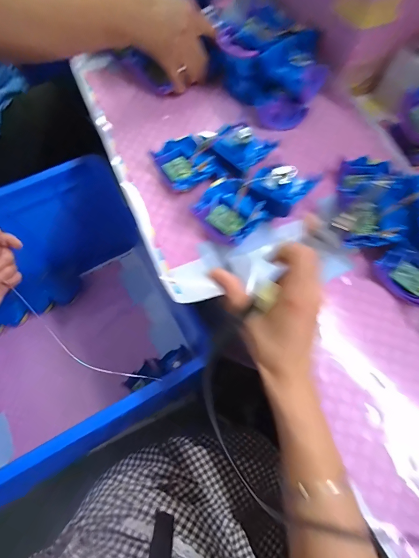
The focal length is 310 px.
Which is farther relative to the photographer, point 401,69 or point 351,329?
point 401,69

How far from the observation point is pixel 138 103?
52.7 centimetres

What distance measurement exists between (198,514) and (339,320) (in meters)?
0.329

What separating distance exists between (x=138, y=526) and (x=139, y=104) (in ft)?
2.039

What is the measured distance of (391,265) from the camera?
397 millimetres

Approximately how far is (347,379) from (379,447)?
72 millimetres

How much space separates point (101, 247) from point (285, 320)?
2.268ft

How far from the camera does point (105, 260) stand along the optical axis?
88.3 cm

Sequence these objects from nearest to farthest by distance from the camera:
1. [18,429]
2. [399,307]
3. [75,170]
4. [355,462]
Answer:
1. [355,462]
2. [399,307]
3. [75,170]
4. [18,429]

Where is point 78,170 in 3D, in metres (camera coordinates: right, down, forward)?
(-0.274, -0.228, 0.651)

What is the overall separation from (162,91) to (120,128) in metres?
0.098

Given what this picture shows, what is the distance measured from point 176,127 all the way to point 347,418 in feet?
1.600

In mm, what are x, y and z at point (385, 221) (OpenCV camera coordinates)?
(218, -71, 383)

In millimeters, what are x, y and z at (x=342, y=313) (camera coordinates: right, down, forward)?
(176, 46, 410)

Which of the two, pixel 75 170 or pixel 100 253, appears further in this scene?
pixel 100 253

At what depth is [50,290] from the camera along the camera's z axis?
823 mm

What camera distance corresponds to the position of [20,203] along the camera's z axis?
623 millimetres

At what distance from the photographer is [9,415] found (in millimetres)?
766

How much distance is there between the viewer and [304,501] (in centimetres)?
25.0

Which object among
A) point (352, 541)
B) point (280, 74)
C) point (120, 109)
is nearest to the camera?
point (352, 541)

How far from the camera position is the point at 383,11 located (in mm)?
425

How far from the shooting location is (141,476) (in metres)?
0.459
